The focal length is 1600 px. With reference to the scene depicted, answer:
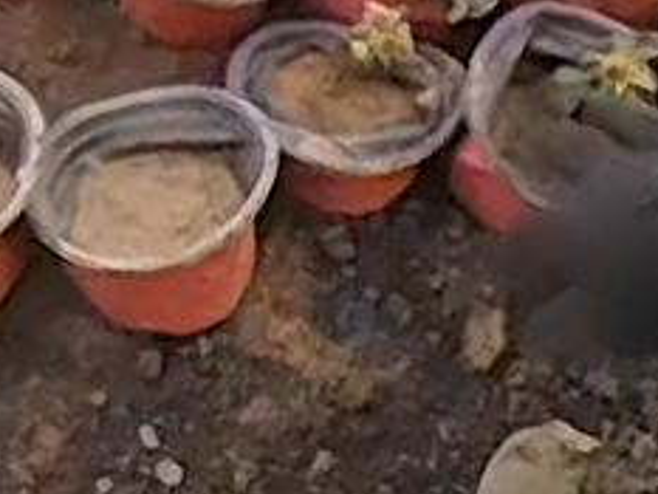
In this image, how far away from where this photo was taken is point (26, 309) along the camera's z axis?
0.69 m

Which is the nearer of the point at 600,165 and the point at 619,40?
the point at 600,165

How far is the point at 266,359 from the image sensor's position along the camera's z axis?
67.6 cm

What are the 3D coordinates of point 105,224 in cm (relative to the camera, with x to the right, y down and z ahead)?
(-9.2, -0.9, 65.8)

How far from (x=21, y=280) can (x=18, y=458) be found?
0.271 feet

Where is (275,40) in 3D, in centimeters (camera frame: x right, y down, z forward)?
(-2.4, -9.2, 72.2)

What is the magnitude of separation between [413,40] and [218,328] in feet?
0.52

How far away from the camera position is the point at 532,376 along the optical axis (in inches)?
27.29

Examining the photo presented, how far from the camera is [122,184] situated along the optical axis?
2.203 ft

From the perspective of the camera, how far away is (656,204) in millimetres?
588

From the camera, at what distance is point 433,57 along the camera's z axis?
72.3 cm

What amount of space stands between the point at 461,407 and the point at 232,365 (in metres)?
0.10

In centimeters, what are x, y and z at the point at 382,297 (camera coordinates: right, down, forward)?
(2.3, 2.2, 70.1)

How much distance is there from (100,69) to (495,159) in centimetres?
19.1

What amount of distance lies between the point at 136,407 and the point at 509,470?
15.6 cm

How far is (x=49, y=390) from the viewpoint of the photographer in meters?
0.67

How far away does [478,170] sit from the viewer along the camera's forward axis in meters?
0.69

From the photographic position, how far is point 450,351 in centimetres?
69.7

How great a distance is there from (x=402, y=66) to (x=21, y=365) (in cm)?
21.3

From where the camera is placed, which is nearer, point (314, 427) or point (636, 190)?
point (636, 190)
